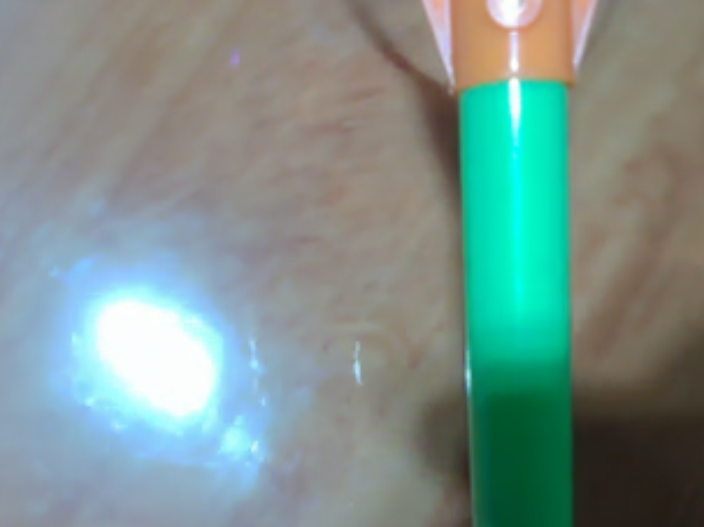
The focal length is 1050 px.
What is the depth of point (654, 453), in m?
0.309
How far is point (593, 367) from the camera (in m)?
0.309
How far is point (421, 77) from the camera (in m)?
0.307
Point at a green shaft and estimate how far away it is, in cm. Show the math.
Pixel: (514, 112)
Edges: (470, 373), (570, 372)
Size in pixels = √((570 - 470)² + (373 - 372)²) = 100 px
True size ≈ 1.6 cm
Depth = focal length · true size / size in pixels = 1050 · 1.6 / 100 = 16.8 cm
